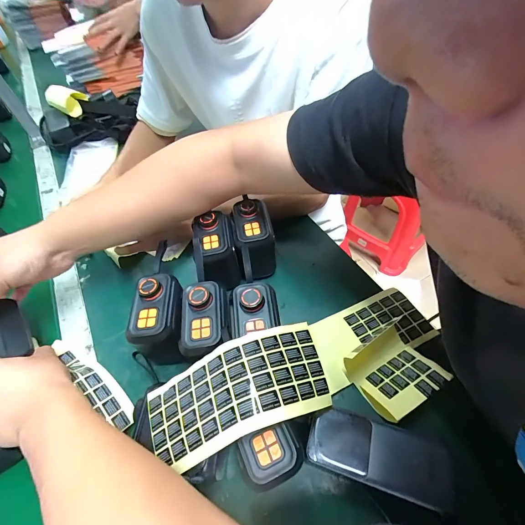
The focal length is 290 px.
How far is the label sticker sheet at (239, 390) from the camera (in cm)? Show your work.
Endpoints: (151, 436), (319, 358)
Physical size: about 17.9 cm
Size in pixels = sqrt((319 - 151)^2 + (436 - 358)^2) = 185 px
Depth = focal length * physical size / size in pixels = 290 * 17.9 / 185 = 28.1 cm
